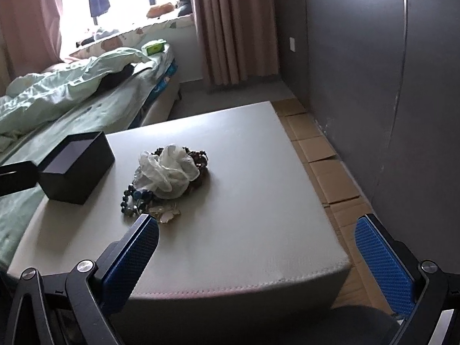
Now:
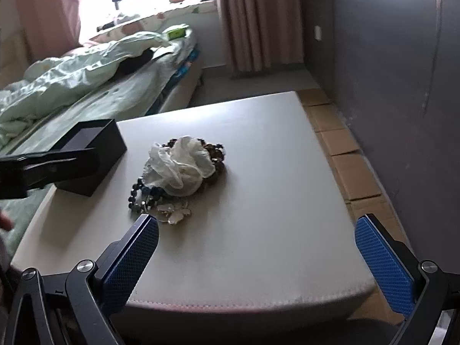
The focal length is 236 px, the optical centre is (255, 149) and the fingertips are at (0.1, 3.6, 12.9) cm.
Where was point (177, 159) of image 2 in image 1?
[165, 165]
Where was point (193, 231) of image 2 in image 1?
[183, 229]
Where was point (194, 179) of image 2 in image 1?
[181, 183]
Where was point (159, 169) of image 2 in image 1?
[149, 174]
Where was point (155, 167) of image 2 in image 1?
[145, 173]
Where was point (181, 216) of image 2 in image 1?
[171, 216]
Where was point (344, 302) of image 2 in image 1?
[322, 280]
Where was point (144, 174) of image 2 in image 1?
[135, 180]
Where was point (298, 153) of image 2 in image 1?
[274, 157]
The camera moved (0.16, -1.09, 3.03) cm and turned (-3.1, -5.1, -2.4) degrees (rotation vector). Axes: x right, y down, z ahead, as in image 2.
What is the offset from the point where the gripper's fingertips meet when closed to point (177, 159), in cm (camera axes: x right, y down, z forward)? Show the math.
In image 1: (165, 165)
Lens distortion: too large to triangulate
Depth by eye ≈ 25.6 cm
Right of the camera ≈ -8.8 cm
Down from the camera ≈ 1.1 cm
From the fingertips = (right, down, depth) − fingertips = (-8.8, 1.1, 25.6) − (0.1, 3.6, 12.9) = (-8.9, -2.5, 12.7) cm
Between the fingers? no
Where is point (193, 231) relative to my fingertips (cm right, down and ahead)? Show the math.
In image 1: (183, 229)
Lens distortion: small
With the camera's turn undone = (183, 229) rotated by (3.1, 5.1, 2.4) degrees = (204, 211)
Disparity in y = 211 − 231 = -20 px
Pixels from centre = 211 − 149 = 62 px
Depth = (focal length × move down − pixels from centre × move ahead) / disparity = (236 × (-1.09) − 62 × 3.03) / (-20) = (-257.24 − 187.86) / (-20) = -445.1 / (-20) = 22.3 cm
Right of the camera ≈ -6.2 cm
Down from the camera ≈ 8.3 cm
From the fingertips = (right, down, depth) − fingertips = (-6.2, 8.3, 22.3) − (0.1, 3.6, 12.9) = (-6.3, 4.7, 9.4) cm
Between the fingers? no
